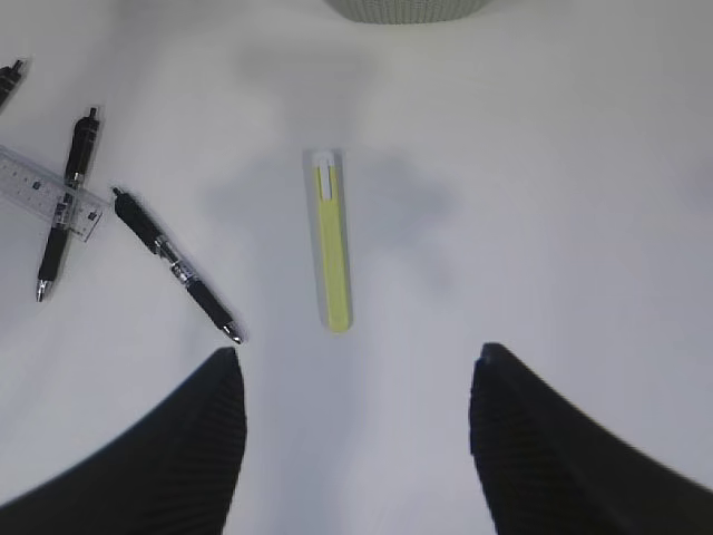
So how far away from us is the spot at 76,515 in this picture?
6.3 cm from the camera.

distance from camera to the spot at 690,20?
Somewhere near 39.2 cm.

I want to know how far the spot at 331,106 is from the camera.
Depth: 40.6 cm.

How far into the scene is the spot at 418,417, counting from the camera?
About 37.2 cm.

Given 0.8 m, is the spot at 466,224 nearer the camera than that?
yes

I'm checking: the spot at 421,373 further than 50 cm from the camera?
no

